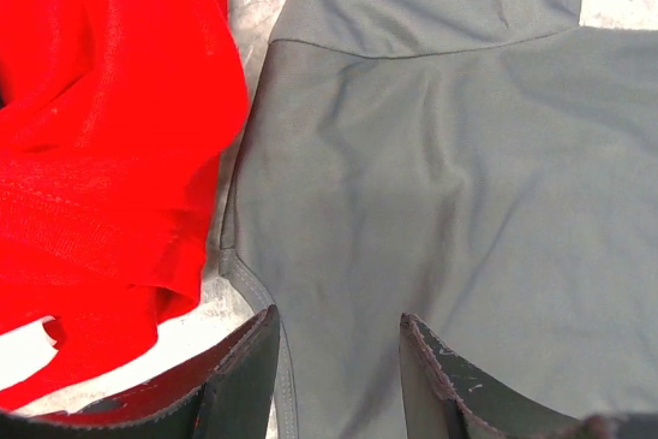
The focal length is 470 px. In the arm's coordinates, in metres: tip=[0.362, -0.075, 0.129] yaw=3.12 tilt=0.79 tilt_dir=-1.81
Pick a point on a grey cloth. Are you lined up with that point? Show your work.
Grey cloth: at (477, 164)
Going straight down, the gripper lands at: (304, 275)
Gap right in the picture ≈ 0.100 m
Gap up in the picture ≈ 0.063 m
Picture right, in the arm's axes = (cos(yaw), sin(yaw)) = (cos(3.12), sin(3.12)) = (-1.000, 0.022)
Picture up, in the arm's axes = (-sin(yaw), cos(yaw)) = (-0.022, -1.000)
Move = gap right × picture right + gap up × picture up = 0.100 × (-1.000, 0.022) + 0.063 × (-0.022, -1.000) = (-0.101, -0.061) m
New position = tip + move = (0.362, -0.075) + (-0.101, -0.061) = (0.261, -0.136) m
Length of the move = √((-0.101)² + (-0.061)²) = 0.118 m
Lined up (within 0.02 m)? 0.118 ≥ 0.02, so no
